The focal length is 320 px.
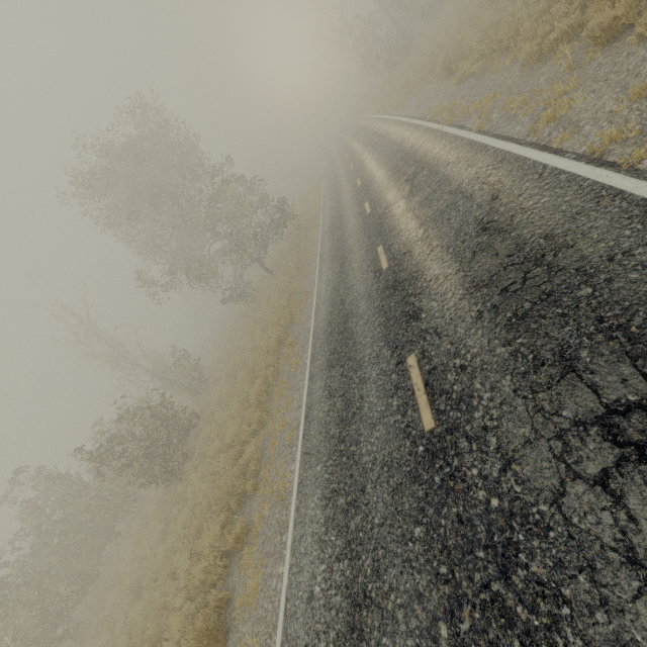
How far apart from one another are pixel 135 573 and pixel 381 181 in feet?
60.7

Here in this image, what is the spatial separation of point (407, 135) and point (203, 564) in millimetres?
16714

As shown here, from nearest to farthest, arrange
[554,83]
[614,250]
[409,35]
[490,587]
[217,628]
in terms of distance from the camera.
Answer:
[490,587] < [614,250] < [217,628] < [554,83] < [409,35]

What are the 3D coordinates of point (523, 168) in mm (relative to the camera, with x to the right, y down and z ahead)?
(3715, -2887, 6020)

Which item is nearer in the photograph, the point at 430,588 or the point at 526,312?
the point at 430,588

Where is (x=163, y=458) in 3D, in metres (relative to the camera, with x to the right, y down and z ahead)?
(-7.80, 6.57, 15.74)

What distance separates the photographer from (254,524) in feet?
25.4

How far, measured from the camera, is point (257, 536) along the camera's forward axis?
7.32 meters

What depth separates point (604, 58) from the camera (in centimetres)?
606

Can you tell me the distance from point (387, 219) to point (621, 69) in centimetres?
581

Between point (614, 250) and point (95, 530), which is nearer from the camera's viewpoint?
point (614, 250)

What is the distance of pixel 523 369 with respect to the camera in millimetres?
3785

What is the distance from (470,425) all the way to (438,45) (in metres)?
23.0

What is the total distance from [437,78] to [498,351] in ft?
55.6

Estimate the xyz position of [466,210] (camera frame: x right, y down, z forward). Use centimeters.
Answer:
(299, -236, 677)

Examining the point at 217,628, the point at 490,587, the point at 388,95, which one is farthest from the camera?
the point at 388,95

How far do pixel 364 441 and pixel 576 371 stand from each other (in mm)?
3268

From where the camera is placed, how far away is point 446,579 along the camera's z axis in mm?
3256

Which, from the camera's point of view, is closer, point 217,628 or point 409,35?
point 217,628

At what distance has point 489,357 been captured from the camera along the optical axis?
168 inches

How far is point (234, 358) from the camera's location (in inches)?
814

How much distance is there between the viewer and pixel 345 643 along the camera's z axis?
12.6 feet
